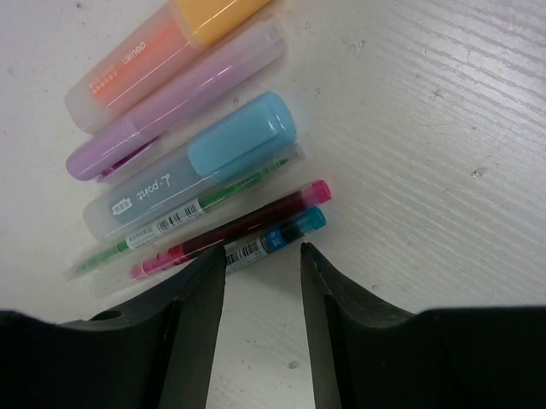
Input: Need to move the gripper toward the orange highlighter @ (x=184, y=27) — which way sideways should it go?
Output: Left.
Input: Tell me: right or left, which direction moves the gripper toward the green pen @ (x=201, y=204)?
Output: Left.
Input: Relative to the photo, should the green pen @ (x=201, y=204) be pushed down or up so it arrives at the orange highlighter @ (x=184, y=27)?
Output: Up.
